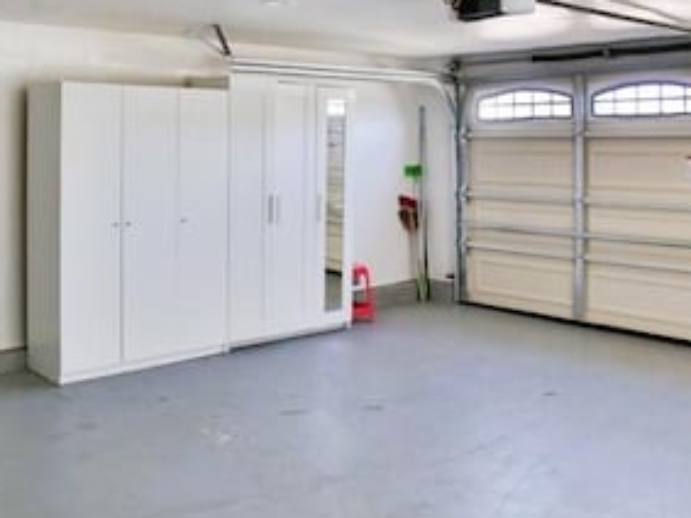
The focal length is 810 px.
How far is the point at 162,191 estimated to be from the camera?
17.6ft

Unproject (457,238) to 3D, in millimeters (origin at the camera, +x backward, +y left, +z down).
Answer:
(-7783, -1068, -214)

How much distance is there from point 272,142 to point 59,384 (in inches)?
87.1

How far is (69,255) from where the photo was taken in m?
4.95

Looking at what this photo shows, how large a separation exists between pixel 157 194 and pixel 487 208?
341 cm

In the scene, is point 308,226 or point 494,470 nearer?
point 494,470

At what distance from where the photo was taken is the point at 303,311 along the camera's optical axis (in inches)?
248

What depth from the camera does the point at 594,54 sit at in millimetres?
6355

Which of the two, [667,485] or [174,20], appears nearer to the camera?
[667,485]

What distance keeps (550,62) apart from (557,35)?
0.90m

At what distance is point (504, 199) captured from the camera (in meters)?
7.41

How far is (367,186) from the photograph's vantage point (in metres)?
7.41

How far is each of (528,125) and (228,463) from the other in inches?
174

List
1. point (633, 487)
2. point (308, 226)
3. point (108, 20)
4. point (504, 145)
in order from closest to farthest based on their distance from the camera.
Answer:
point (633, 487), point (108, 20), point (308, 226), point (504, 145)

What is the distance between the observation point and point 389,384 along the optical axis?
5179mm

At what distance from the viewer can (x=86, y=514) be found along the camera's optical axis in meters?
3.35

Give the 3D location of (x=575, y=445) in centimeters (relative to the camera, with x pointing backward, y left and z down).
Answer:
(-416, -114, 92)

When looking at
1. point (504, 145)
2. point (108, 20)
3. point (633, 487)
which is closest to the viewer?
point (633, 487)

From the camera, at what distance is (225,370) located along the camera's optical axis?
5.44 m

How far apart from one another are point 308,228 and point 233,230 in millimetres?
706

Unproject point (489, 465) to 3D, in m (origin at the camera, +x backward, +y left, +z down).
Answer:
(-3.90, -0.67, 0.95)

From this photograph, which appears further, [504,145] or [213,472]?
[504,145]

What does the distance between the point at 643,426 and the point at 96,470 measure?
2.81 m
